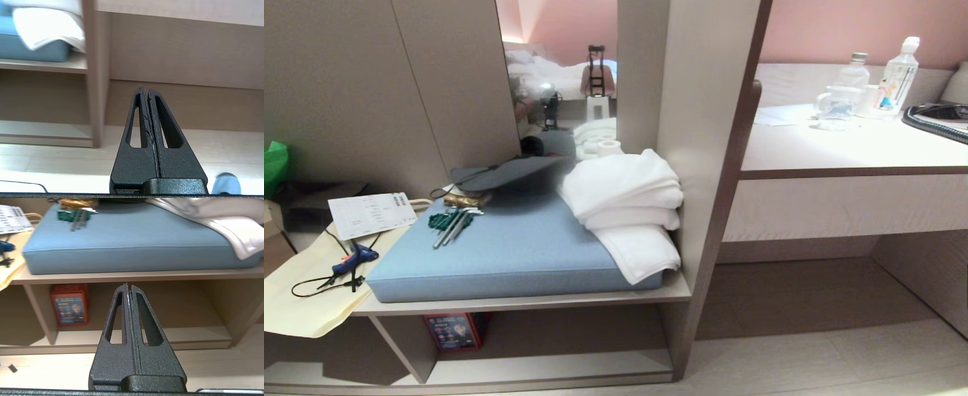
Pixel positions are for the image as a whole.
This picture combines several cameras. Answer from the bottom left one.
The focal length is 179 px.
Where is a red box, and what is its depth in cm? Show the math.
Pixel: (70, 305)
Edge pixels: (53, 305), (86, 304)
Size in pixels = sqrt((86 - 53)^2 + (305 - 304)^2) = 33 px
True size ≈ 14.1 cm
Distance = focal length * true size / size in pixels = 179 * 14.1 / 33 = 76.5 cm
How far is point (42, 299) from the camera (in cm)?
65.2
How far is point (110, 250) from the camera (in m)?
0.508
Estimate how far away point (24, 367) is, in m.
0.776
